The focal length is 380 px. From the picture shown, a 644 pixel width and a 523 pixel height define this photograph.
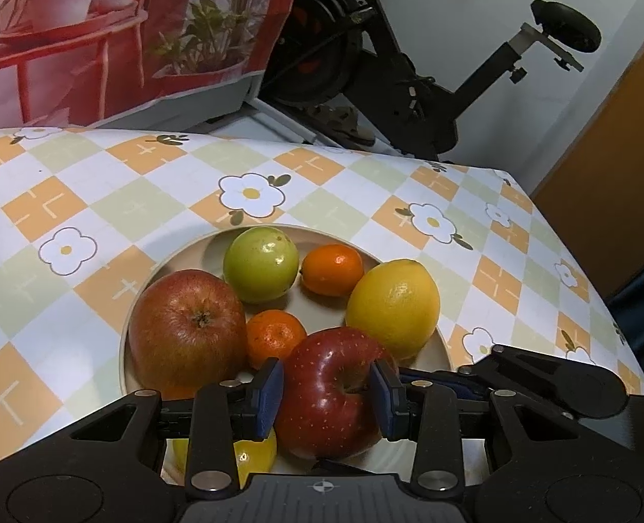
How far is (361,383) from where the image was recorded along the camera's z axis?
0.156m

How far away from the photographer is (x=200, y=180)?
1.010 feet

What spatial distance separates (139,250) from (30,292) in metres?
0.083

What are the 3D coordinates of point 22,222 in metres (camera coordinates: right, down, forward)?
(-0.220, -0.031, 0.218)

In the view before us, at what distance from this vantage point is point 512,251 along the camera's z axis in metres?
0.396

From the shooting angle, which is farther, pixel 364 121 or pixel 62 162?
pixel 364 121

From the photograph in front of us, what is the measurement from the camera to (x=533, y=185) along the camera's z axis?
1244 millimetres

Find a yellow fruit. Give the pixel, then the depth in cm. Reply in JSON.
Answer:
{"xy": [255, 459], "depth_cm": 13.9}

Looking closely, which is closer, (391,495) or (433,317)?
(391,495)

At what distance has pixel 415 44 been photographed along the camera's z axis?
1193 mm

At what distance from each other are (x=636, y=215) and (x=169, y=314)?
2.868 feet

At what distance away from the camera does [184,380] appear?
0.154 m

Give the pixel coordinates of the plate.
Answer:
(147, 284)

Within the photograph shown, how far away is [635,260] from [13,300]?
3.320 feet

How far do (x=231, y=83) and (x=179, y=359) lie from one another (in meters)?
1.120

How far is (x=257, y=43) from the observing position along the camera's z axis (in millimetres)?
1013

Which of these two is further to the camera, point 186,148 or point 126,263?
point 186,148

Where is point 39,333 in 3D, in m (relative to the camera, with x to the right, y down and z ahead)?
(-0.168, 0.041, 0.180)

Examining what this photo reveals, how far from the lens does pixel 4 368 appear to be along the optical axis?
0.515 feet
